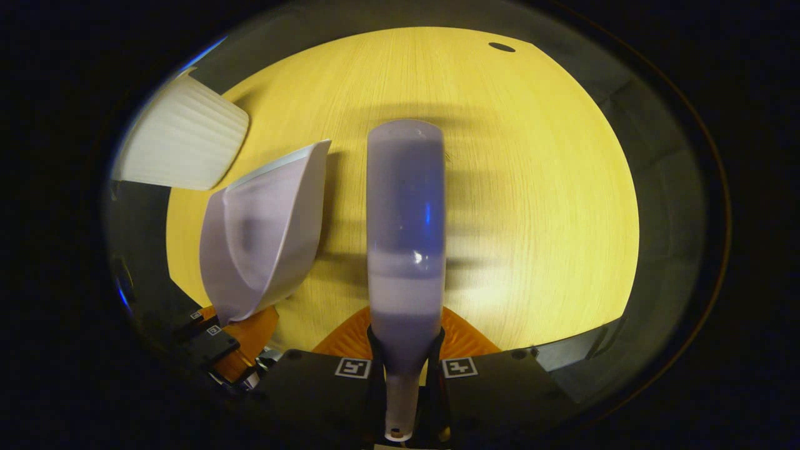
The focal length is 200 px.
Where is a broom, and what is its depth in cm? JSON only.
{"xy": [405, 237], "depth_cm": 8.4}
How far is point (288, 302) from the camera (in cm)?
19.0
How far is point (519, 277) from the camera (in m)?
0.150
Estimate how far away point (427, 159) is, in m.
0.082
